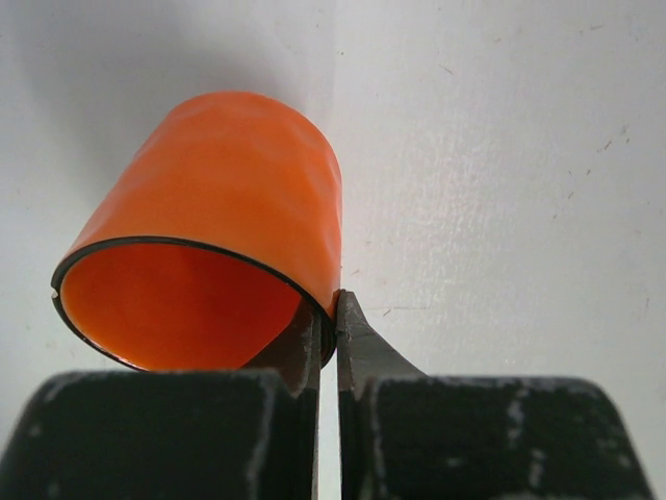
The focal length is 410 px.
Looking at this photo, is point (x=383, y=140) farther from the camera than point (x=231, y=232)?
(A) Yes
(B) No
(A)
Looking at this photo, is point (x=368, y=250) farther from the camera than point (x=223, y=165)?
(A) No
(B) Yes
(B)
I want to know how far point (x=553, y=183) is from the camera.
(A) 230 mm
(B) 327 mm
(C) 162 mm
(D) 114 mm
(A)
Distance from point (x=223, y=165) to point (x=231, y=232)?
(A) 28 mm
(B) 16 mm
(A)
depth of point (x=376, y=263)
(A) 69 mm
(B) 130 mm
(C) 37 mm
(D) 244 mm
(D)
Give the 3D distance separating point (x=383, y=140) and point (x=553, y=183).
(A) 209 mm
(B) 103 mm
(B)
Depth reading at point (x=348, y=169)?
(A) 216 mm
(B) 715 mm
(C) 119 mm
(D) 393 mm
(A)
